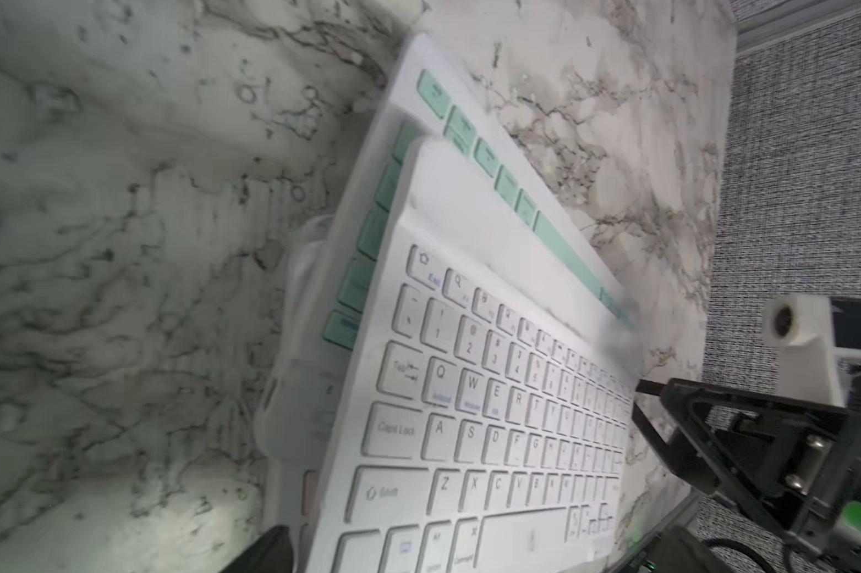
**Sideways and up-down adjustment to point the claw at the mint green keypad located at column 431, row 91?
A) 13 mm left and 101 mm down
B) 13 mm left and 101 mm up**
B

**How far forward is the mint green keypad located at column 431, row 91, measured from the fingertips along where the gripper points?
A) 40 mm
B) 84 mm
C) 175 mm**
B

